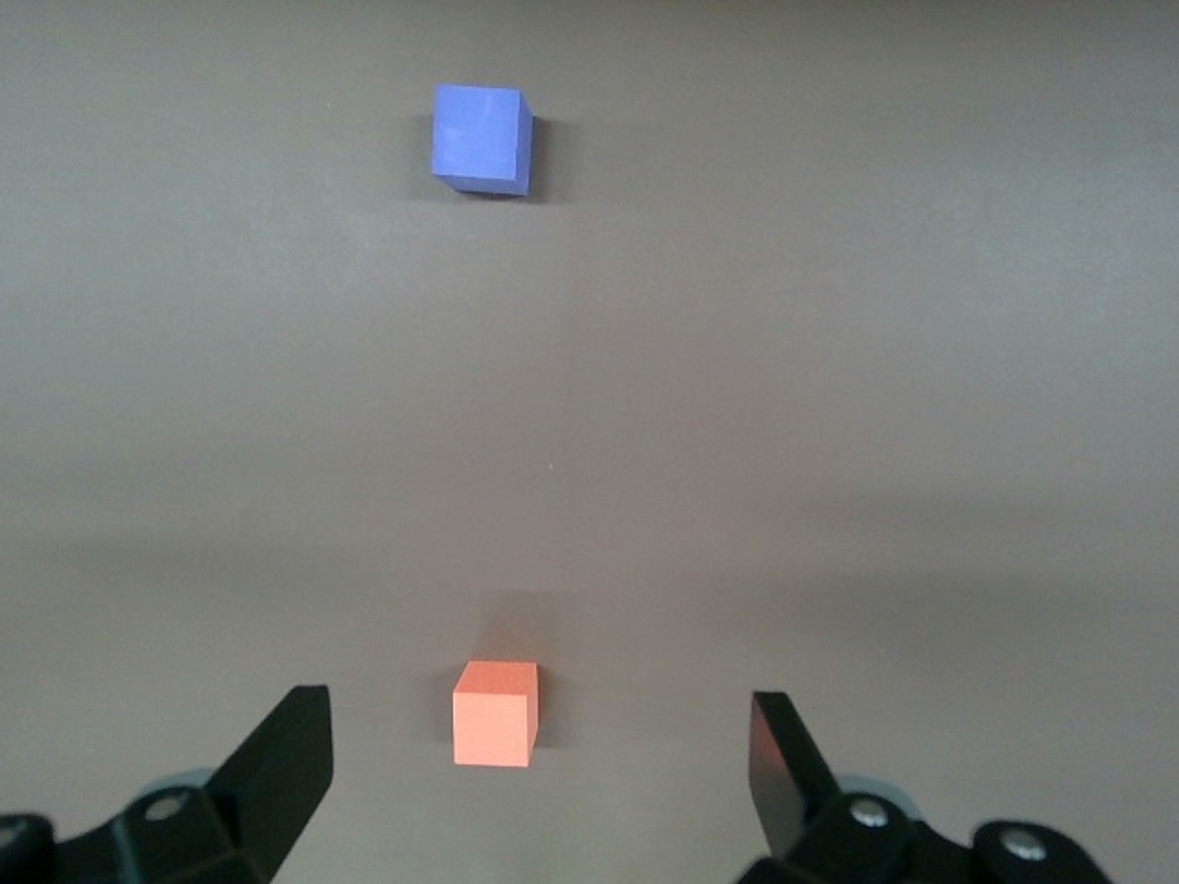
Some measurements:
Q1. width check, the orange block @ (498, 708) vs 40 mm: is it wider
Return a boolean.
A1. True

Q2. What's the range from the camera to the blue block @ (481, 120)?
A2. 489 mm

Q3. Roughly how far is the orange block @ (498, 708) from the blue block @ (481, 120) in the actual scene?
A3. 441 mm

